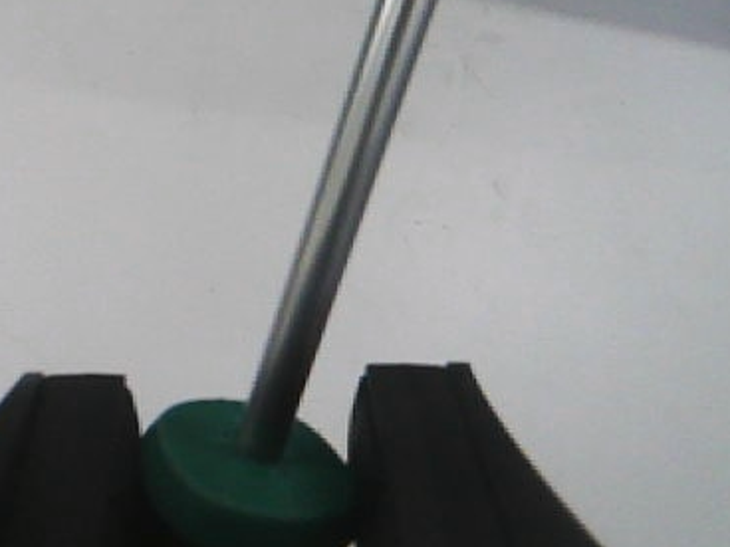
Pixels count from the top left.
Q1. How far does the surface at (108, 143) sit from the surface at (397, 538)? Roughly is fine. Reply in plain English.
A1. My estimate is 364 mm.

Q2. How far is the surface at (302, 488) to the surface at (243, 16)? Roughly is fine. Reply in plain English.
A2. Close to 407 mm.

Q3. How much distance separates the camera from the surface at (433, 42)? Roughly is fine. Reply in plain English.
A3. Estimated at 509 mm.

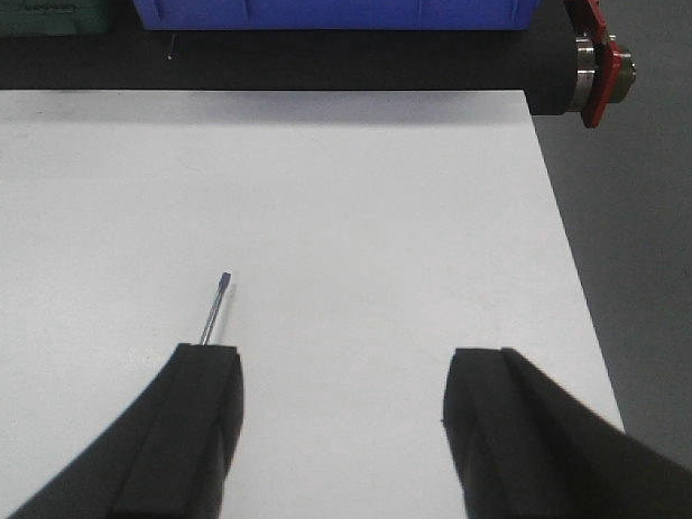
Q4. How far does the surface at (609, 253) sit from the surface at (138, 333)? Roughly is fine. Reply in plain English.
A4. My estimate is 1319 mm.

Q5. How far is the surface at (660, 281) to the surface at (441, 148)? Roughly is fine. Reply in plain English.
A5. Close to 1079 mm.

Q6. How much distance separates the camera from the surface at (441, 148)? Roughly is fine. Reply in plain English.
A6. Estimated at 559 mm.

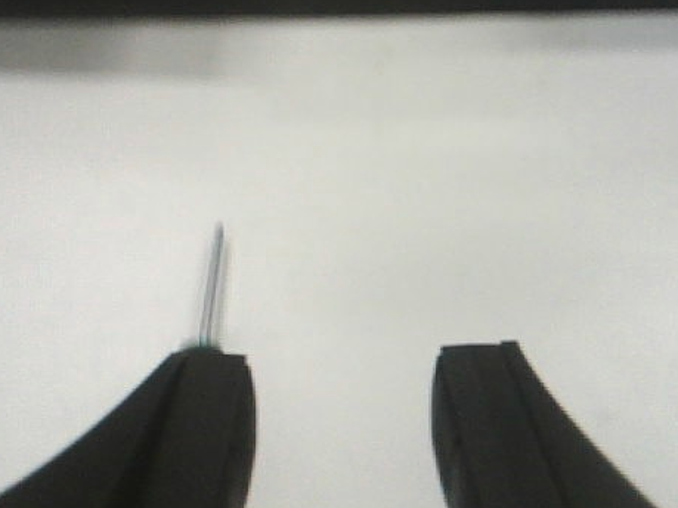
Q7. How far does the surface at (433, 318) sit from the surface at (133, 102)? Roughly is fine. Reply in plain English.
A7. My estimate is 308 mm.

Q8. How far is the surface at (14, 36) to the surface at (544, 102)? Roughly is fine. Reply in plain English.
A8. Close to 467 mm.

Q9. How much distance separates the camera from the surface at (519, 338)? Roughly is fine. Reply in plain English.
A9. Estimated at 440 mm.

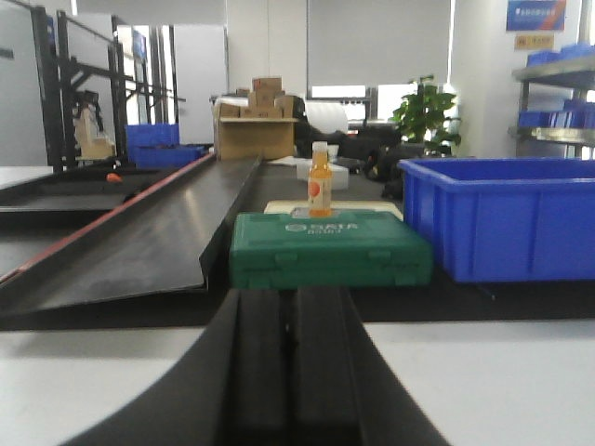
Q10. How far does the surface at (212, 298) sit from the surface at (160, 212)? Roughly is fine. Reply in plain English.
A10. My estimate is 603 mm.

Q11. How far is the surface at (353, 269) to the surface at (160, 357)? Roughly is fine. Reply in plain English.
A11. Close to 329 mm.

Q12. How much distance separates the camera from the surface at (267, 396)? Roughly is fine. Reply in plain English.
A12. Estimated at 80 mm.

